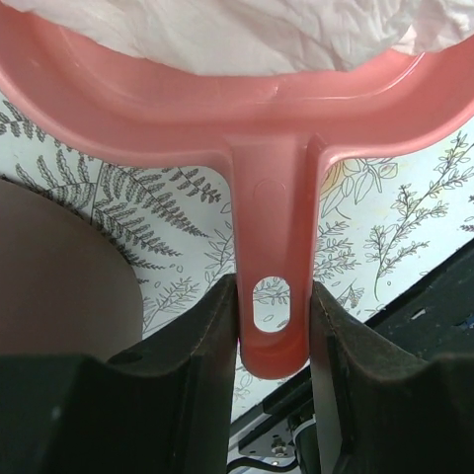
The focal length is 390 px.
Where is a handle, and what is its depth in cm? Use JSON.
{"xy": [277, 173], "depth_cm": 11.1}
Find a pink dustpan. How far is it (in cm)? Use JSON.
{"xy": [273, 133], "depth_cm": 11.0}
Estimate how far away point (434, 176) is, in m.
0.180
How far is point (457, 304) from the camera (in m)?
0.265
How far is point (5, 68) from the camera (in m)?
0.092
